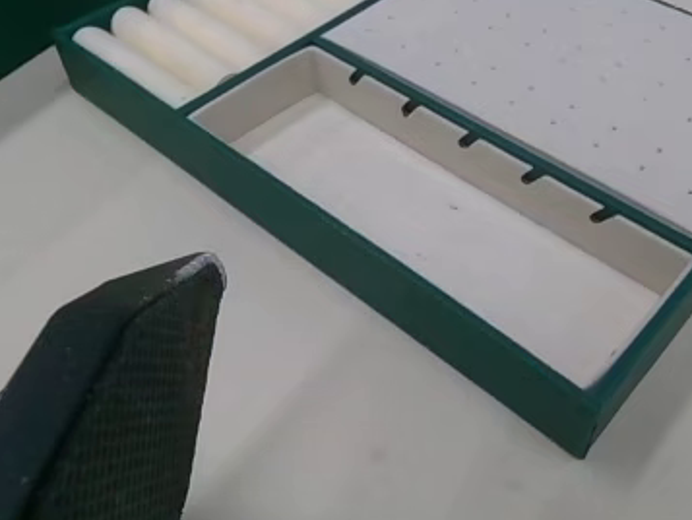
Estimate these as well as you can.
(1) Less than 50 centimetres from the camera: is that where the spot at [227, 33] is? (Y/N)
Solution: Y
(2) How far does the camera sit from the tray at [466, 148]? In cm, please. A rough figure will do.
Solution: 22 centimetres
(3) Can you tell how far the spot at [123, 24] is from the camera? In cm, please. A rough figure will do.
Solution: 27 centimetres
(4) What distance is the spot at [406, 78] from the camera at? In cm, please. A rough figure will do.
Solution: 24 centimetres
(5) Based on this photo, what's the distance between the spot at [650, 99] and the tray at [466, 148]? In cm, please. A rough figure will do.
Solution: 6 centimetres
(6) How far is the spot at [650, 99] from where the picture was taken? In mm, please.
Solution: 224 millimetres
